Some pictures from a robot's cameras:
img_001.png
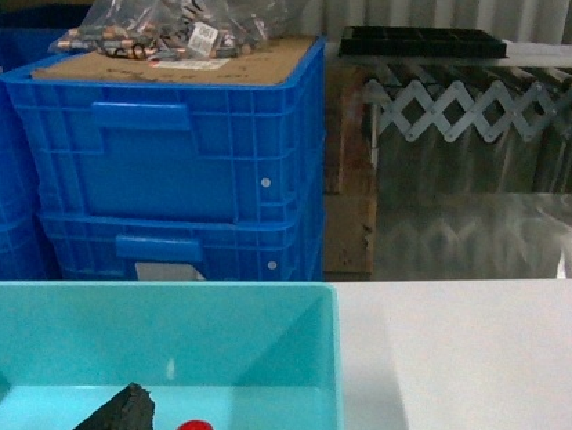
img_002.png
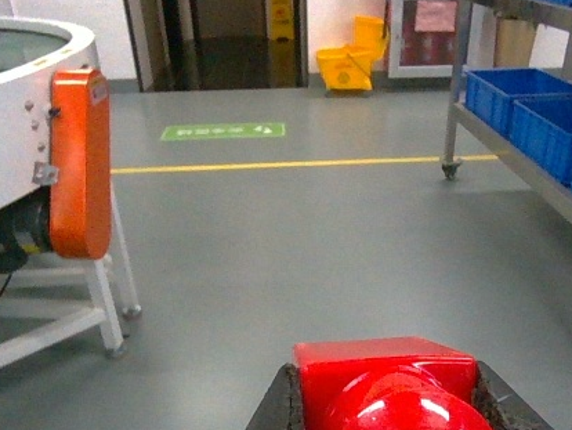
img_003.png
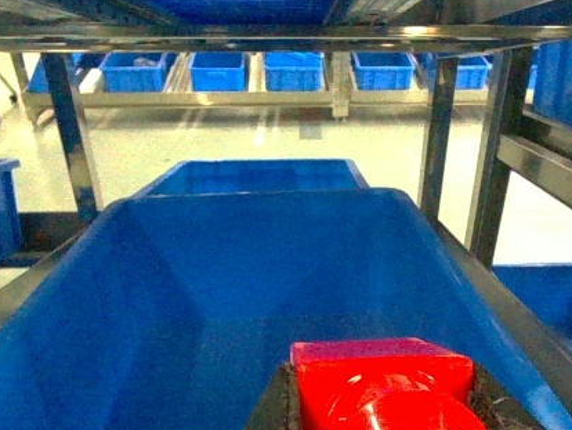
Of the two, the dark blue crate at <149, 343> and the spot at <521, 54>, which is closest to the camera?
dark blue crate at <149, 343>
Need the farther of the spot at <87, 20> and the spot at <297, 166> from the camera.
spot at <297, 166>
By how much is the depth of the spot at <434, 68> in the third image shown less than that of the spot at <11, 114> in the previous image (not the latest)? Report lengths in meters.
0.222
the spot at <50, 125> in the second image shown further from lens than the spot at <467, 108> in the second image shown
No
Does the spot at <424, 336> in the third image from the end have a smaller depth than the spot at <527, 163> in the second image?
Yes
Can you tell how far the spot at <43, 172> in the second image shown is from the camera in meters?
1.295
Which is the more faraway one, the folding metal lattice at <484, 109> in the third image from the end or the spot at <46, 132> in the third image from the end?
folding metal lattice at <484, 109> in the third image from the end
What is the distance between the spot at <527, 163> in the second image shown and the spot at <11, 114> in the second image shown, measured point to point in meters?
1.575
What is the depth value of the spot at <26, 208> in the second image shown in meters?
1.324
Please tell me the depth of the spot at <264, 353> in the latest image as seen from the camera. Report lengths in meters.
0.620
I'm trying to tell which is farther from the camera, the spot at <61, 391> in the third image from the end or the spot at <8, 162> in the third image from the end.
spot at <8, 162> in the third image from the end
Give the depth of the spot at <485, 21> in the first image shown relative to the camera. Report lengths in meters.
2.026
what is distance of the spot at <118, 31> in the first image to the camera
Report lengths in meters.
0.814
